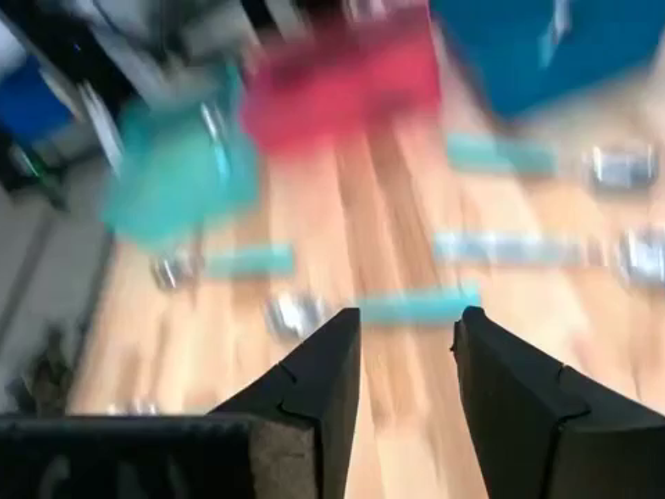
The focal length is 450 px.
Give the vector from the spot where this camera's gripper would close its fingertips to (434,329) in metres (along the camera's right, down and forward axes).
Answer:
(0.066, 0.046, 0.254)

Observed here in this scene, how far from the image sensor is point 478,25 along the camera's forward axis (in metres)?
0.612

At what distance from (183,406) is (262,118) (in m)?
0.375

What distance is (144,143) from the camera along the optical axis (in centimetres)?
71.4

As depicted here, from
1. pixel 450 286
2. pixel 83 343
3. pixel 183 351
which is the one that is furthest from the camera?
pixel 83 343

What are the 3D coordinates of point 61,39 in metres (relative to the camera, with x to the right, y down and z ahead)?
(-0.365, -0.284, 0.628)

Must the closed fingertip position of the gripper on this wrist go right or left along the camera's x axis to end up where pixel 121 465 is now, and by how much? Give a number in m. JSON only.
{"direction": "left", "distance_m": 0.034}

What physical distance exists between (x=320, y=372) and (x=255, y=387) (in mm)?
11

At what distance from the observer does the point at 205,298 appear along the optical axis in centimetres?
48.9

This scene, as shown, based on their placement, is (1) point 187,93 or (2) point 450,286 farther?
(1) point 187,93

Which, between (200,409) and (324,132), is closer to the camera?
(200,409)

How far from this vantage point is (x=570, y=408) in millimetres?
59

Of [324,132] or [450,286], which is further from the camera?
[324,132]

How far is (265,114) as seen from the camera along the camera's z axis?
2.073ft

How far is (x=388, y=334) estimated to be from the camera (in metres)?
0.376

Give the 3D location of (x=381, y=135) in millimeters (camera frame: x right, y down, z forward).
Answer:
(60, -138, 544)

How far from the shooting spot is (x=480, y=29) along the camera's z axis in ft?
1.988

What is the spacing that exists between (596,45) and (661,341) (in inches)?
11.09

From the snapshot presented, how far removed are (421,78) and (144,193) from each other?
1.380ft

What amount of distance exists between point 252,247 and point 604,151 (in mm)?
368

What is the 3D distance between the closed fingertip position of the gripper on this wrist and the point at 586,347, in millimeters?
260

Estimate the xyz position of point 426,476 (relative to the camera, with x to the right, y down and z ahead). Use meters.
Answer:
(0.063, 0.153, 0.298)

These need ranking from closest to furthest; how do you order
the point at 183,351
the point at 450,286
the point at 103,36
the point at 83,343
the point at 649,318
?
the point at 649,318
the point at 450,286
the point at 183,351
the point at 83,343
the point at 103,36

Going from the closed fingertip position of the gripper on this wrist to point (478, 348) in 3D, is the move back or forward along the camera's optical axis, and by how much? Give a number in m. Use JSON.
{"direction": "back", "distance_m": 0.021}

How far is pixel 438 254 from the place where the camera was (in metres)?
0.406

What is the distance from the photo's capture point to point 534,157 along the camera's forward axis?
1.389 feet

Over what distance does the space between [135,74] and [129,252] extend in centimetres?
27.7
